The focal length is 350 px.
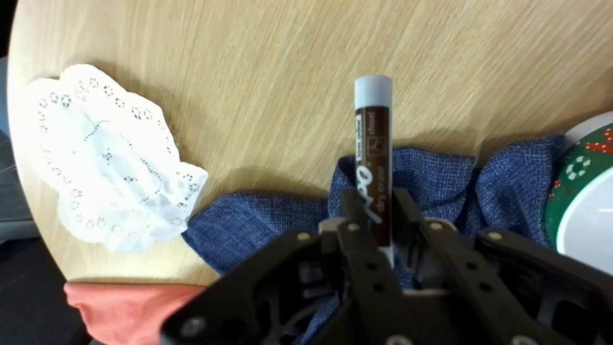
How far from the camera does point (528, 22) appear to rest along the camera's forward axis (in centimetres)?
24.3

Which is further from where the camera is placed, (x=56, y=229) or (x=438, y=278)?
(x=56, y=229)

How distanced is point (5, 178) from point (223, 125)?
646 millimetres

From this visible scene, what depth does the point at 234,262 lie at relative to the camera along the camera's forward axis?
0.42 meters

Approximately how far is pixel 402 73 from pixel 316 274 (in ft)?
0.68

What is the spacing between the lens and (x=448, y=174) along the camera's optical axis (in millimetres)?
282

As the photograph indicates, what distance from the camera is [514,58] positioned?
0.835ft

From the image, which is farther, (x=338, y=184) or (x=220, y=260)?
(x=220, y=260)

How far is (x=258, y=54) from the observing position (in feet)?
0.99

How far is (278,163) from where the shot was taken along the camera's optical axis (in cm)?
34.9

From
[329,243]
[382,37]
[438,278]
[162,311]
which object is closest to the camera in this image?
[438,278]

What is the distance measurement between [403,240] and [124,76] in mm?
329

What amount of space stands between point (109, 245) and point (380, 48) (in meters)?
0.40

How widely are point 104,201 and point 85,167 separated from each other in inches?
1.80

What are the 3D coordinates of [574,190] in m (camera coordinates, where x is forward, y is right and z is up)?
(0.209, 0.157, -0.010)

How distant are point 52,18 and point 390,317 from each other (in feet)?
1.36

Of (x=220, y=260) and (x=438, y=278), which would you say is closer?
(x=438, y=278)

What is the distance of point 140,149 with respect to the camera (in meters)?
0.39

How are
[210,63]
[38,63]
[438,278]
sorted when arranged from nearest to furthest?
[438,278]
[210,63]
[38,63]

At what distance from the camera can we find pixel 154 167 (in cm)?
39.0

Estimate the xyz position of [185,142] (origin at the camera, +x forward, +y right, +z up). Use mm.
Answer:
(368, -130, 33)

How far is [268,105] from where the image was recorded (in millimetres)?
323

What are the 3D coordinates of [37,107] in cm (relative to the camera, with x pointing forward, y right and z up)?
(39.2, -30.3, 7.4)
